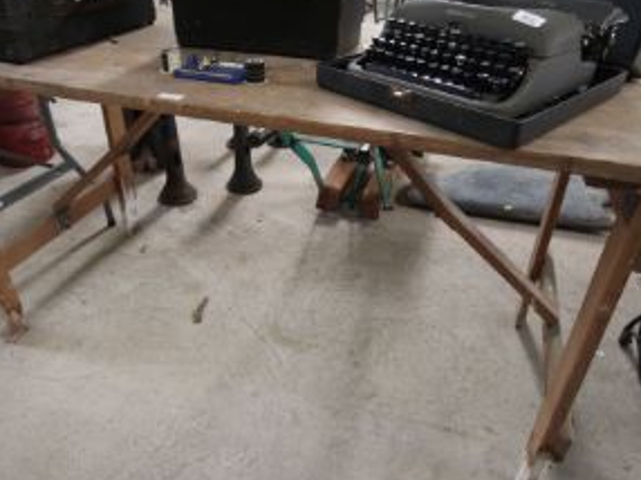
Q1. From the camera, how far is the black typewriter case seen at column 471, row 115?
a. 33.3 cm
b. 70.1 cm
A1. b

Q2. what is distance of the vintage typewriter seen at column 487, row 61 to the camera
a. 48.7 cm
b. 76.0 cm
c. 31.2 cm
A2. b

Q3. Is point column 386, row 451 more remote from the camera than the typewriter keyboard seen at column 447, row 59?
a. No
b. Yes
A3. b

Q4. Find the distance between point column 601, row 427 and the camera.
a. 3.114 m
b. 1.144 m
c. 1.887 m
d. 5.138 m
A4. b

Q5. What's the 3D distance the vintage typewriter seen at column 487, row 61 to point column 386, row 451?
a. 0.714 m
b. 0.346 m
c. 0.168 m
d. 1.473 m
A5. a

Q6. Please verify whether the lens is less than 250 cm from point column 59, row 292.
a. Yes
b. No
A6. a

